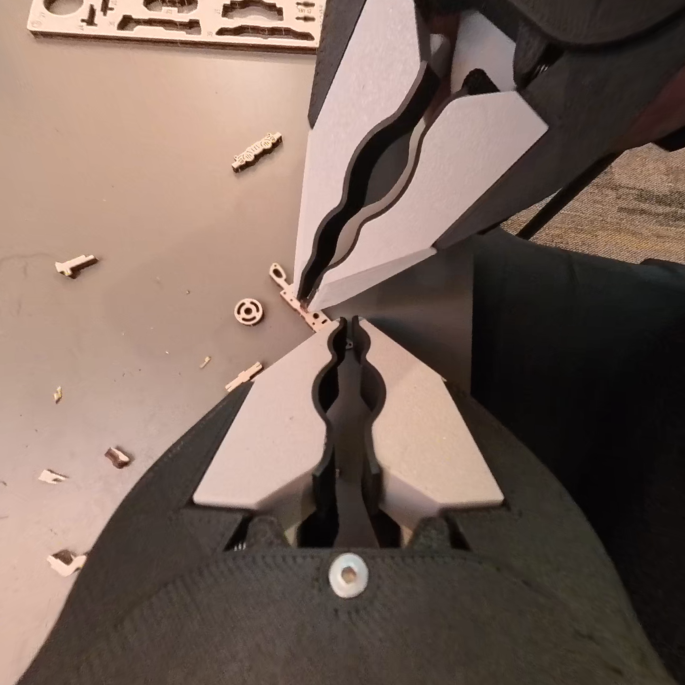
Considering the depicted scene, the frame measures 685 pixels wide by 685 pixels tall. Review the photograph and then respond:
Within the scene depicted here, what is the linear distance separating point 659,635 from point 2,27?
43.7 centimetres

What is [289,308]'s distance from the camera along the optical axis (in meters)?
0.158

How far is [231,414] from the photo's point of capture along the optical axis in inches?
3.30

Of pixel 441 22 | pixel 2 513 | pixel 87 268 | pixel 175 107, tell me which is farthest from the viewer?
pixel 175 107

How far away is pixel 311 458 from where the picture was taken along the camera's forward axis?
7.1 cm

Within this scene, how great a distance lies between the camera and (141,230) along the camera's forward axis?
16.5 cm

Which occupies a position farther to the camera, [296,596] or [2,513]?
[2,513]

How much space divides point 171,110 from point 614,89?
20.4 centimetres

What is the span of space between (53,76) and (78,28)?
32 millimetres

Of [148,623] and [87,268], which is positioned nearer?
[148,623]

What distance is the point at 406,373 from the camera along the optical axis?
0.098m

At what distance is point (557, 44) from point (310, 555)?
0.400 feet

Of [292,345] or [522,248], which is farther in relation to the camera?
[522,248]

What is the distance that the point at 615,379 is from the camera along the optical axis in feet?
0.515

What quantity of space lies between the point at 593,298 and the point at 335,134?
0.575 feet

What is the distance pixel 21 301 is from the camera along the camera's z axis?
0.152 m

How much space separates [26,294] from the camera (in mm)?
153

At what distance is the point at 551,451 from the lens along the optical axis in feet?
0.477

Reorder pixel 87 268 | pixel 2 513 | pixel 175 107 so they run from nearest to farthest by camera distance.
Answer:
1. pixel 2 513
2. pixel 87 268
3. pixel 175 107

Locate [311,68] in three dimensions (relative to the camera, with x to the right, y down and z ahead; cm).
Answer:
(-1.8, -16.3, 19.8)

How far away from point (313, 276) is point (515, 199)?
78mm

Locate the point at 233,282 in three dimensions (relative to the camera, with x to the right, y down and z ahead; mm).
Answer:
(-53, -29, 160)

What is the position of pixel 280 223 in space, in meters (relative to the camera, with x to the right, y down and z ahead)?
(-0.032, -0.061, 0.170)
